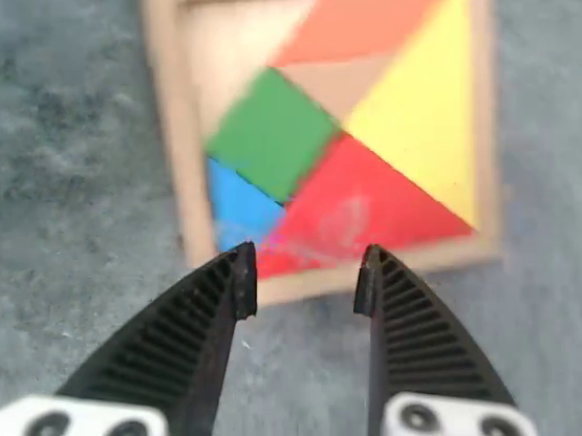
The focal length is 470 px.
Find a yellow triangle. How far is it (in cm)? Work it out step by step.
Pixel: (423, 131)
Endpoints: (354, 108), (472, 104)
Span in pixels = √((472 − 354)² + (108 − 104)²) = 118 px
Real span ≈ 4.9 cm
Depth = focal length × real span ÷ span in pixels = 470 × 4.9 ÷ 118 = 19.5 cm
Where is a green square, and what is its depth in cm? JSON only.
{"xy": [271, 131], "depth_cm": 17.7}
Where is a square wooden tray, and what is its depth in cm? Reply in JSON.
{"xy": [167, 100], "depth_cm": 17.0}
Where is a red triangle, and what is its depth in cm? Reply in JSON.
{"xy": [360, 201], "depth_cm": 18.6}
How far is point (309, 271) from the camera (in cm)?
18.7
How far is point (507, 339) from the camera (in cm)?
21.1
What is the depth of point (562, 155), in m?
0.20
